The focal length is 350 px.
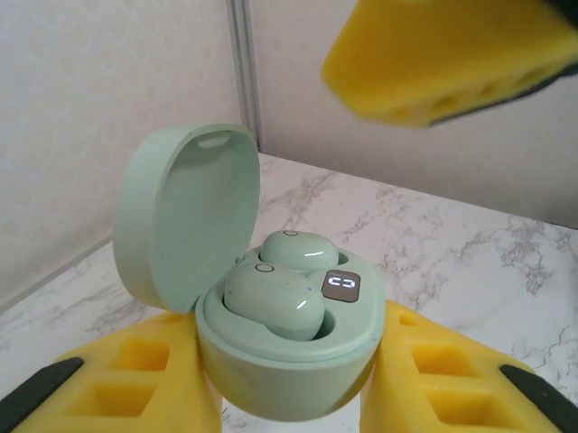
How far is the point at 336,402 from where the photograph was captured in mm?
64

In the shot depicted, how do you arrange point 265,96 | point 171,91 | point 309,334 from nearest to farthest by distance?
point 309,334 < point 171,91 < point 265,96

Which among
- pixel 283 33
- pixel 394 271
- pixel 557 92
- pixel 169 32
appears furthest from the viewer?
pixel 283 33

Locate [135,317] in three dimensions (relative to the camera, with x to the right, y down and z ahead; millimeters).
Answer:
(-199, 133, 456)

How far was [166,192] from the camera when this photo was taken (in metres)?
0.074

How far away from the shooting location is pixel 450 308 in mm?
443

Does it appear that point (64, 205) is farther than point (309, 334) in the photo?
Yes

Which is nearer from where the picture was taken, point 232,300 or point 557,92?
point 232,300

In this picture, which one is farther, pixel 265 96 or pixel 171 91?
pixel 265 96

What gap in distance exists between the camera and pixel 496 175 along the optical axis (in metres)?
0.645

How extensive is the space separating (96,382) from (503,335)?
0.468m

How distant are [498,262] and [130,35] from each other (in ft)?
2.164

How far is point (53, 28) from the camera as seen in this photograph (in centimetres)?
46.1

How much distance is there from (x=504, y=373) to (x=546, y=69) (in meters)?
0.071

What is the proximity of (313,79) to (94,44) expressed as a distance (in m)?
0.411

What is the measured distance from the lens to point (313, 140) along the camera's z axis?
0.819 meters

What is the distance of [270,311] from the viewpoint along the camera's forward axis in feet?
0.214

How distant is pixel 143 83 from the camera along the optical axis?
59.8cm

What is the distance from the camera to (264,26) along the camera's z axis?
735mm

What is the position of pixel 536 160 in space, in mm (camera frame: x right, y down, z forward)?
(428, -95, 597)

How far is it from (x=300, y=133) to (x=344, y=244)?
0.370 meters

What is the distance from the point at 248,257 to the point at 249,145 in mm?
30

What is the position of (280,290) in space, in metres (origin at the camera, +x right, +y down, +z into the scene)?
(-0.001, 0.014, 0.068)
